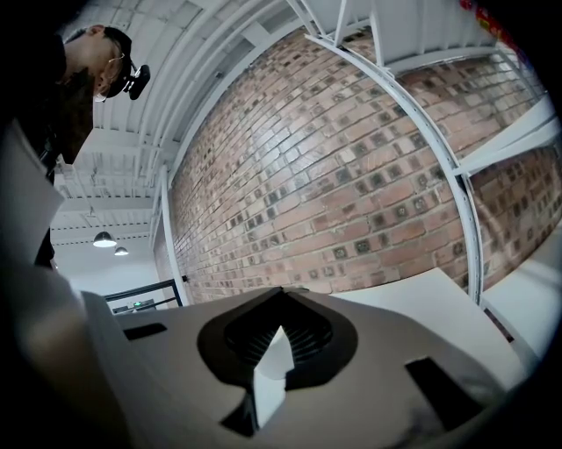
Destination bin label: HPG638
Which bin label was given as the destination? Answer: The destination bin label is HPG638.
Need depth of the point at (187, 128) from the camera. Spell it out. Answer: Fifty-seven inches.
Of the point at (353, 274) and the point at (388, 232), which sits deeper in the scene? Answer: The point at (353, 274).
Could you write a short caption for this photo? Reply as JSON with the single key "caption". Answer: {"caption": "Fisheye view looking up past a pale surface toward a brick wall, a white ceiling and a person with gear on their head"}
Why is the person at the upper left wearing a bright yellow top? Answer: Their top is dark, not yellow.
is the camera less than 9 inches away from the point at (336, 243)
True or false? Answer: False.
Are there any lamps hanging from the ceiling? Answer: Yes, at the left.
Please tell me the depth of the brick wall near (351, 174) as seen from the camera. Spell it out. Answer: Sixteen inches.
